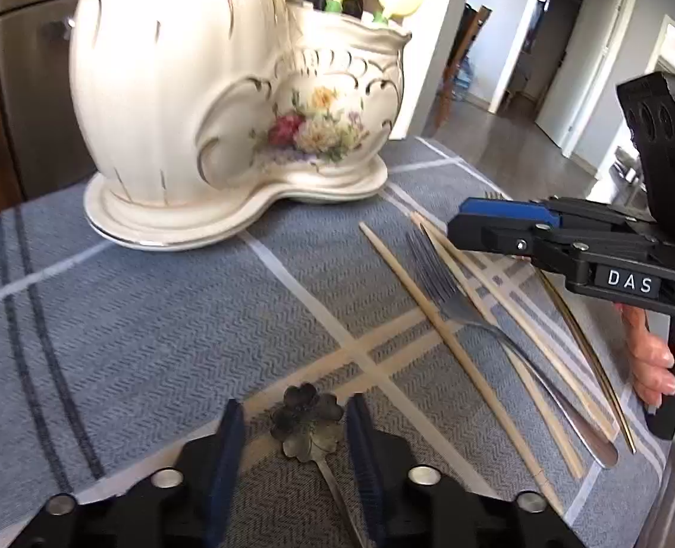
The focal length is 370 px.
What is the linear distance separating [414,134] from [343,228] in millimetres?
1138

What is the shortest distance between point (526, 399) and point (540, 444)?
0.026 meters

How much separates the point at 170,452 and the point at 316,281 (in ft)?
0.348

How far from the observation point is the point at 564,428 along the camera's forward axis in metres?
0.154

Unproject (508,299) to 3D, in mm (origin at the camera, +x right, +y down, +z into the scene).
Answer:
(108, 14, 214)

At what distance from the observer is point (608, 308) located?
0.812 feet

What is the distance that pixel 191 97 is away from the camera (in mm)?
108

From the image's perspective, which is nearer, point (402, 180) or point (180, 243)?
point (180, 243)

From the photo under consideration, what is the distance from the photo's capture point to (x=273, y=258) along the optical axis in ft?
0.610

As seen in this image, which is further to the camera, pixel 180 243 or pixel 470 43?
pixel 470 43

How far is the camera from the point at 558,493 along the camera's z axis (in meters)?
0.127

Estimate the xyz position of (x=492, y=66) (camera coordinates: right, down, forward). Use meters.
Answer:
(1.511, -2.004, 2.864)

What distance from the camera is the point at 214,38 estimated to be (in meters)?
0.098

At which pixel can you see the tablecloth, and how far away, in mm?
[131, 306], 143 mm

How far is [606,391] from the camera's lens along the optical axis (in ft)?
0.590

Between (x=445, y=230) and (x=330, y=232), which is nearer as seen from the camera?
(x=330, y=232)

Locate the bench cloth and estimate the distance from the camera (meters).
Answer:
(154, 342), 0.135 meters

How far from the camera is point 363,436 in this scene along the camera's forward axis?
0.298ft

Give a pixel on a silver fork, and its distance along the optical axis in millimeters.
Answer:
(452, 289), 206 millimeters

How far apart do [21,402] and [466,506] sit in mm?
156
